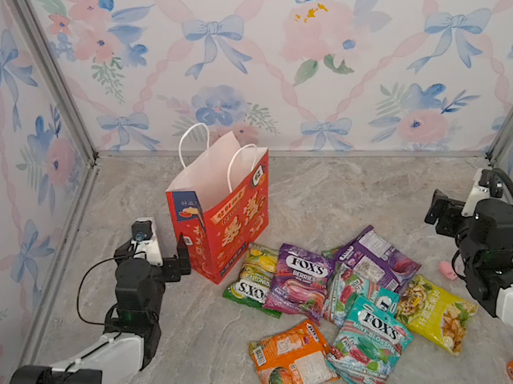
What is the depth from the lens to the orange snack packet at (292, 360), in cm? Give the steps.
Edges: (256, 375), (329, 346)
Actual size ≈ 15.9 cm
Apparent size = √((329 - 256)² + (375 - 346)²) = 79 px
Focal length ≈ 420 px
Distance = focal length × actual size / apparent size = 420 × 15.9 / 79 = 84.5 cm
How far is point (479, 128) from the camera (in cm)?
121.2
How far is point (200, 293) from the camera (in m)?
0.955
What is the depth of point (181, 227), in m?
0.885
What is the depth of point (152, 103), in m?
1.135
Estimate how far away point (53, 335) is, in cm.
90.1
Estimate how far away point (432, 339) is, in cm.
87.3
